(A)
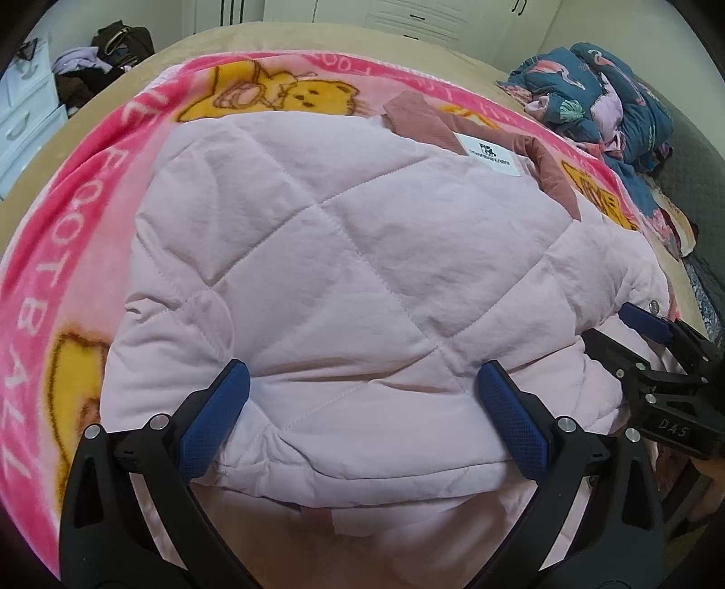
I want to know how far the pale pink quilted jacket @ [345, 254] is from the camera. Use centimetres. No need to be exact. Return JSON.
{"result_cm": 10}
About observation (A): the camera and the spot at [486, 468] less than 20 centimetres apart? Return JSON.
{"result": true}
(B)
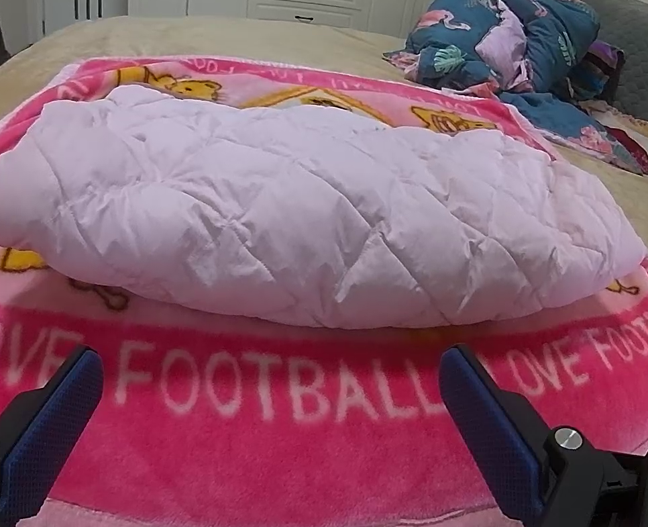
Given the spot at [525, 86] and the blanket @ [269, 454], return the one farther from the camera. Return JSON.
{"result": "spot at [525, 86]"}
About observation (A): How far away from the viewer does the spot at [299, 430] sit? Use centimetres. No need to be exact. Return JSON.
{"result_cm": 9}
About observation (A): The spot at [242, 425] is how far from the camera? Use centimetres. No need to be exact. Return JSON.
{"result_cm": 9}
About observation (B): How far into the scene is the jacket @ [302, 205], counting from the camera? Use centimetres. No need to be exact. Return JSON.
{"result_cm": 25}
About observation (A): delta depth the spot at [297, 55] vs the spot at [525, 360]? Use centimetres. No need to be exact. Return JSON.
{"result_cm": 20}
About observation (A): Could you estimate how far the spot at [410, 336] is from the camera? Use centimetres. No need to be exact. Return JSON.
{"result_cm": 10}
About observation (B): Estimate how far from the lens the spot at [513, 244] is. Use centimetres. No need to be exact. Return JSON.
{"result_cm": 30}
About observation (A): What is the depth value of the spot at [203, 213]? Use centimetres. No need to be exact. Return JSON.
{"result_cm": 10}
